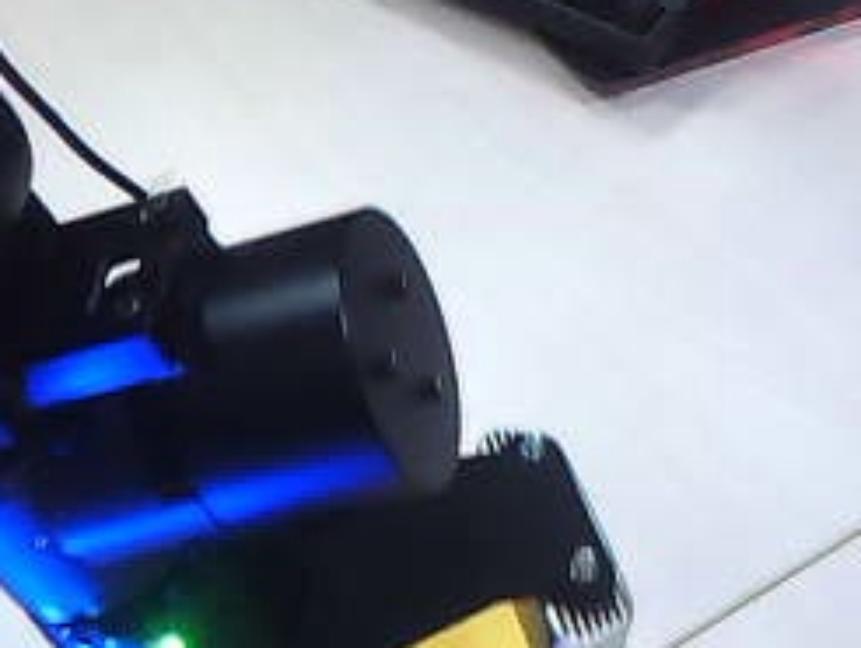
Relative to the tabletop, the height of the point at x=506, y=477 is 0.15 metres.
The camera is 0.46 metres above the tabletop.
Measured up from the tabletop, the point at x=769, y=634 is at 0.00 metres.
